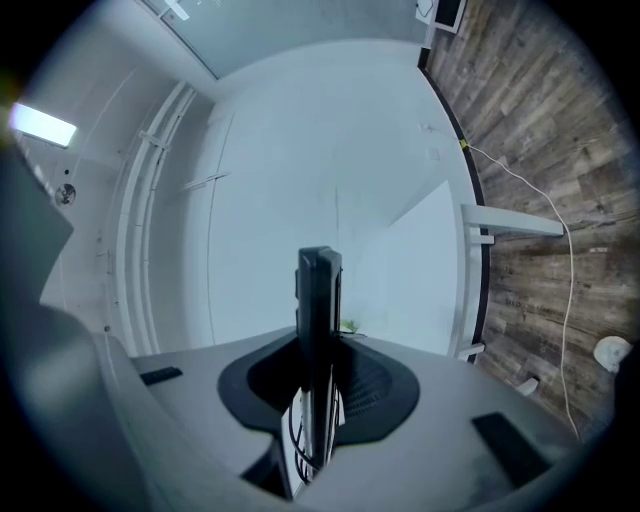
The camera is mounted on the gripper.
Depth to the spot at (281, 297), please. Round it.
approx. 105 cm
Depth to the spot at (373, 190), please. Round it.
approx. 95 cm
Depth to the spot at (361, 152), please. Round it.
approx. 97 cm
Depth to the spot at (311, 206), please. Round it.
approx. 103 cm
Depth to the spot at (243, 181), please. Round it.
approx. 117 cm
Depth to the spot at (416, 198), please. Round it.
approx. 89 cm
